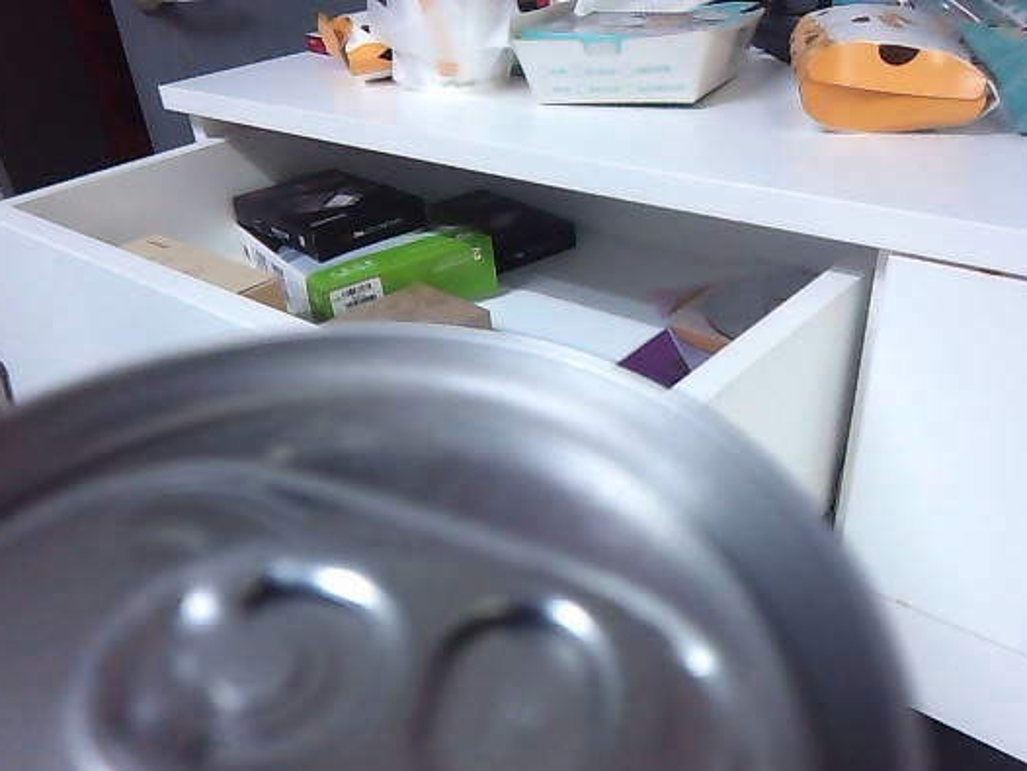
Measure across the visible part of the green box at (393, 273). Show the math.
True span: about 13.6 cm
Endpoints: (307, 286), (493, 259)
Apparent span = sqrt((493 - 307)^2 + (286 - 259)^2) = 188 px
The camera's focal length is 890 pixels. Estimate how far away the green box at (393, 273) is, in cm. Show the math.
Distance = focal length * true span / apparent span = 890 * 13.6 / 188 = 64.4 cm
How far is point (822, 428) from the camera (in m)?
0.454
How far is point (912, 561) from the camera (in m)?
0.465
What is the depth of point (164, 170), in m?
0.699
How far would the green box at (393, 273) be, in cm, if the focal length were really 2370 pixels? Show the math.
Distance = focal length * true span / apparent span = 2370 * 13.6 / 188 = 171.4 cm
